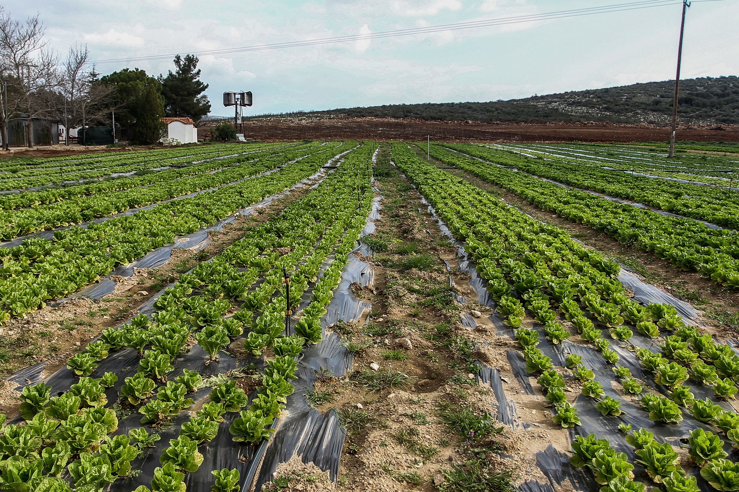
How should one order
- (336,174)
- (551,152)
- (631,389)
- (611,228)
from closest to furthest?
1. (631,389)
2. (611,228)
3. (336,174)
4. (551,152)

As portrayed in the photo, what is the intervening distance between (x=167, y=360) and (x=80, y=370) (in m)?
0.98

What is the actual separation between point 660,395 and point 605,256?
6147 millimetres

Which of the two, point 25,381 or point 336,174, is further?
point 336,174

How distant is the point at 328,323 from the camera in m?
6.72

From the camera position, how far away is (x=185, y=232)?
11.5 m

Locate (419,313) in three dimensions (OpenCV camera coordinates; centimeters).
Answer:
(86, 117, 729)

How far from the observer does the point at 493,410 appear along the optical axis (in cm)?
461

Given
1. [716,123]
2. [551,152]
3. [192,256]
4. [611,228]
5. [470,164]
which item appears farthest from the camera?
[716,123]

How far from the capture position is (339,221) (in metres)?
12.5

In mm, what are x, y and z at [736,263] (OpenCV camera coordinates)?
(7376, 348, 8445)

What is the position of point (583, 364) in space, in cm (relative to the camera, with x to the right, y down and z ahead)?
(282, 156, 554)

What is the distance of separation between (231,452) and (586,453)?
320 centimetres

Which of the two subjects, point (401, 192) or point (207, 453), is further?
point (401, 192)

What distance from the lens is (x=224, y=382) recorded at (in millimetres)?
4879

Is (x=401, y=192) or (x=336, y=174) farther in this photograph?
(x=336, y=174)

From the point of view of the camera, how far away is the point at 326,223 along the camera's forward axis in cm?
1262

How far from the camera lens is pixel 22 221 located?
34.7 ft

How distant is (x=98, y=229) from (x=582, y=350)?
11077 mm

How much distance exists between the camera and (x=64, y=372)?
5.07m

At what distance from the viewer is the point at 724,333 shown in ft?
21.0

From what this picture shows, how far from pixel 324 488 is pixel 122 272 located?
22.8 ft

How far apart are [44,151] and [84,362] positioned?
145 ft
